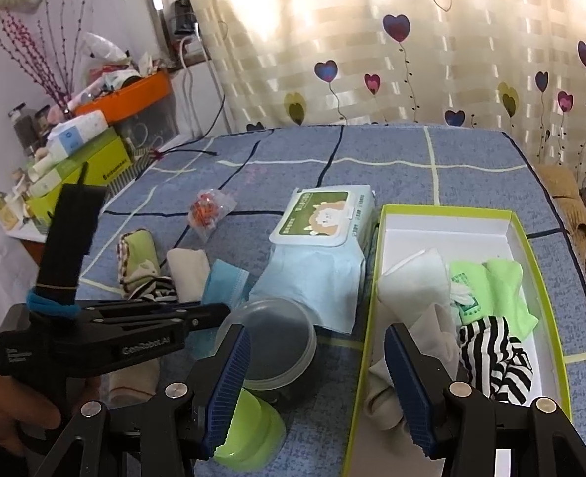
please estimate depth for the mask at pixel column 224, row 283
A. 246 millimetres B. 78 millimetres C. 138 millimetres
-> A. 246 millimetres
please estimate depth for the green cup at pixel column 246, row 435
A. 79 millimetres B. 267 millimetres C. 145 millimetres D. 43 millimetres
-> C. 145 millimetres
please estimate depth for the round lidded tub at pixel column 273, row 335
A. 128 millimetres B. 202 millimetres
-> B. 202 millimetres
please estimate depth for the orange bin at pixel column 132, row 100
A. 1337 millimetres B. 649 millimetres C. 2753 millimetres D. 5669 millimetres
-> B. 649 millimetres
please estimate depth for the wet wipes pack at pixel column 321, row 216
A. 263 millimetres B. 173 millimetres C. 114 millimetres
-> A. 263 millimetres
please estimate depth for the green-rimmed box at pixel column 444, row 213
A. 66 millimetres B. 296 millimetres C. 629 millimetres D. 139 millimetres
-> B. 296 millimetres
